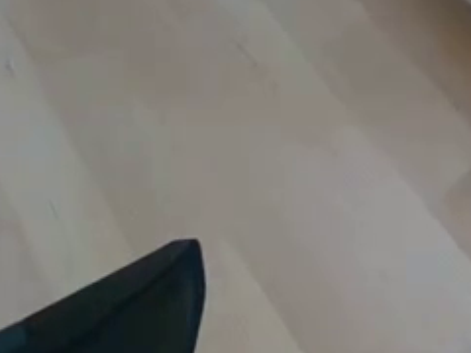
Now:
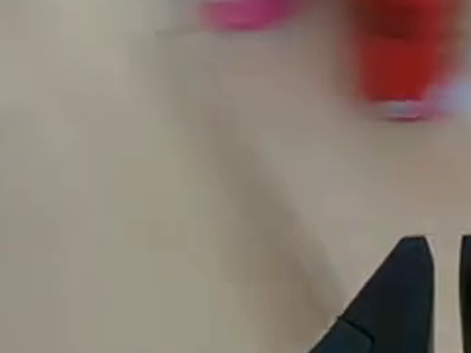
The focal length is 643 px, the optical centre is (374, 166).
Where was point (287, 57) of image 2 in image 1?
out of view
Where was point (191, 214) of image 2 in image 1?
[360, 40]
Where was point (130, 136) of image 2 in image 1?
out of view
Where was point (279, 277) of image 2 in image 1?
[457, 81]
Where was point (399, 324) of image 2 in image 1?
on the gripper
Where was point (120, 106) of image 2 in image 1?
out of view
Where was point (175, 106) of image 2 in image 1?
out of view
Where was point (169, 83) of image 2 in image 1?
out of view
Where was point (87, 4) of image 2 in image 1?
out of view
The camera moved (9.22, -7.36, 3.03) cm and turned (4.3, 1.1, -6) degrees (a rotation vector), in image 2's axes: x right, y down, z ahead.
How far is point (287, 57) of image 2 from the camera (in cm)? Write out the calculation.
Same point in image 1: out of view, so can't triangulate
Depth ≈ 34.6 cm
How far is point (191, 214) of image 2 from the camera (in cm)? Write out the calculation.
Same point in image 1: (360, 40)
Lens distortion: small
With the camera's turn undone = (360, 40) rotated by (-4.3, -1.1, 6) degrees = (358, 88)
Disparity in x = 358 − 191 = 167 px
Pixels from centre = 358 − 374 = -16 px
Depth = (focal length × move right − pixels from centre × move ahead) ÷ disparity = (643 × 9.22 − (-16) × 3.03) ÷ 167 = (5928.46 − (-48.48)) ÷ 167 = 5976.94 ÷ 167 = 35.8 cm
